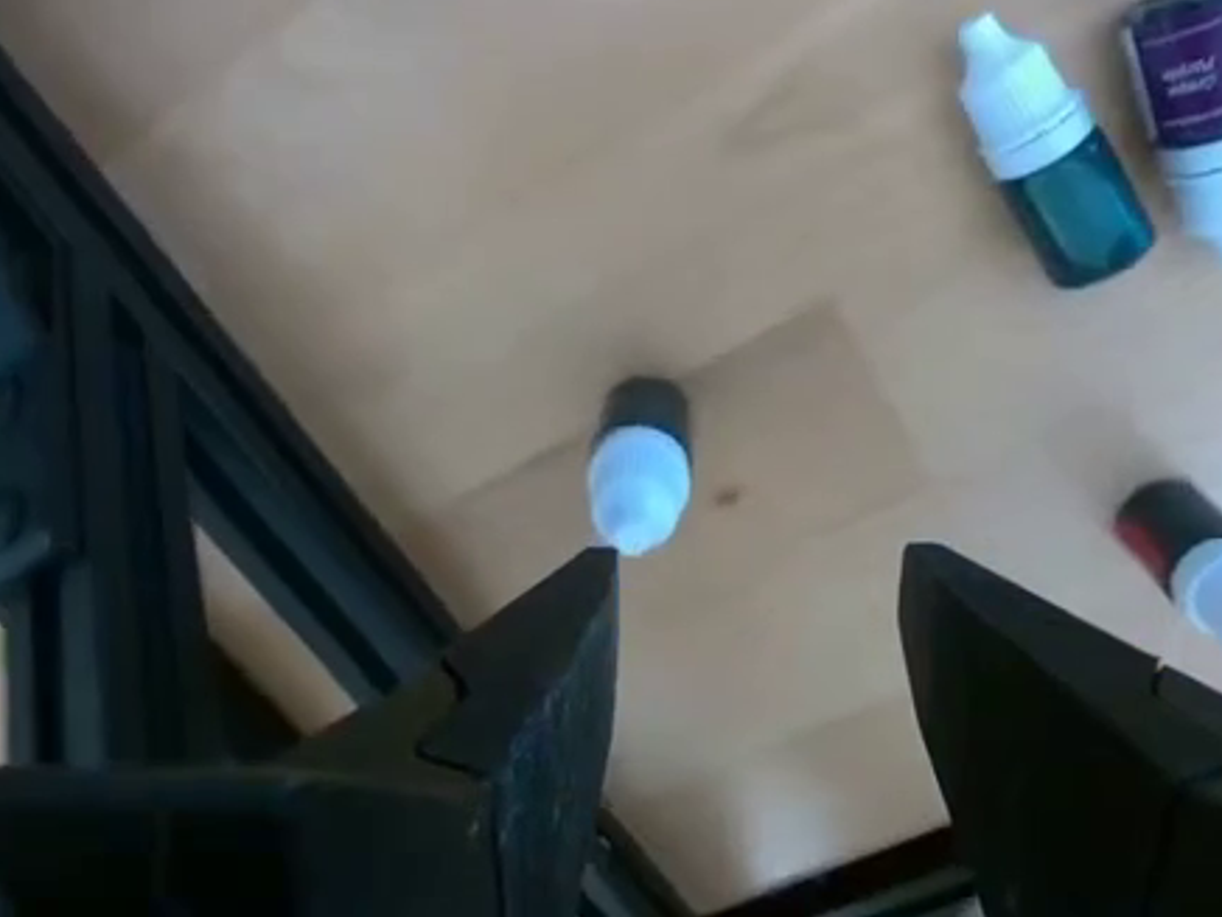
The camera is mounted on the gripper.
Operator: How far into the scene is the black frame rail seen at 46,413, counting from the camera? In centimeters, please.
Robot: Around 14.1 centimeters
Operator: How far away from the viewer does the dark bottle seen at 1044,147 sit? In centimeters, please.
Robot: Around 16.2 centimeters
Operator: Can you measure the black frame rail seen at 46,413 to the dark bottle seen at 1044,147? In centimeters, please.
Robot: Around 17.4 centimeters
